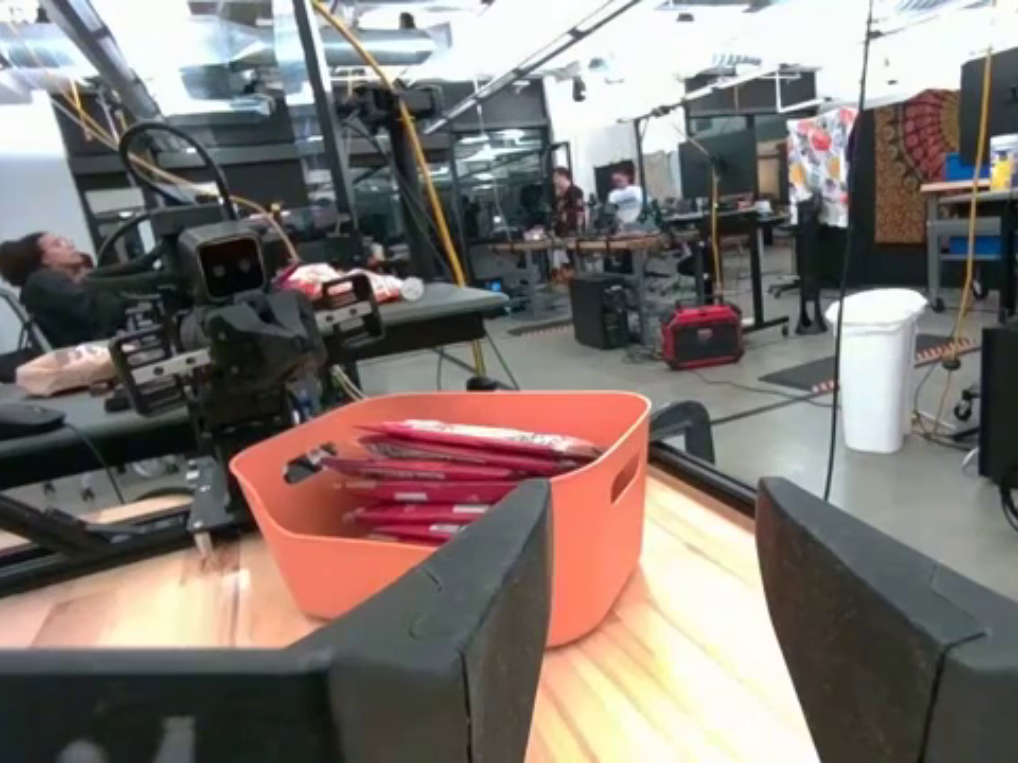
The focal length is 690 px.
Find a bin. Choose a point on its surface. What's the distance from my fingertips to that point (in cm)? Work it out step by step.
Where the fingertips would meet: at (664, 501), depth ≈ 10.9 cm
Bin: at (883, 310), depth ≈ 255.2 cm
Forward = object depth - fingertip depth = 255.2 - 10.9 = 244.3 cm
Right of the fingertips ≈ 105.2 cm
Down from the fingertips ≈ -29.5 cm
Distance = √(forward² + right² + down²) = √(244.3² + 105.2² + (-29.5)²) = 267.6 cm
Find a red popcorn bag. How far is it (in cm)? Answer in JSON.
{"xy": [490, 437], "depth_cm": 47.7}
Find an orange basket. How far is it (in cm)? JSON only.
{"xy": [336, 569], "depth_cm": 43.9}
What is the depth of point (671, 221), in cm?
437.6
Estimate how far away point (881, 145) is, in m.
5.010
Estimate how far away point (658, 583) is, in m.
0.485
